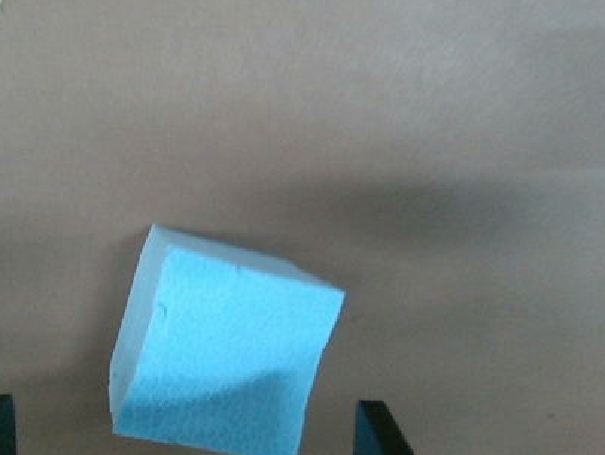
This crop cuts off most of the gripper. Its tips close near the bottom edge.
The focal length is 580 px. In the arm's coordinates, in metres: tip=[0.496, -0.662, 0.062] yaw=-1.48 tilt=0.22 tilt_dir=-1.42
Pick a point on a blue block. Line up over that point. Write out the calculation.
Blue block: pixel (225, 346)
Spot straight below the gripper: (185, 433)
Offset right in the image ≈ 0.011 m
Offset up in the image ≈ 0.026 m
Image right, in the arm's axes = (cos(yaw), sin(yaw)) = (cos(-1.48), sin(-1.48)) = (0.091, -0.996)
Image up, in the arm's axes = (-sin(yaw), cos(yaw)) = (0.996, 0.091)
Move = offset right · image right + offset up · image up = 0.011 · (0.091, -0.996) + 0.026 · (0.996, 0.091) = (0.027, -0.009) m
Target = tip + move = (0.496, -0.662) + (0.027, -0.009) = (0.523, -0.671) m
Length of the move = √(0.027² + (-0.009)²) = 0.028 m
Lined up before moving (within 0.02 m)? 0.028 ≥ 0.02, so no
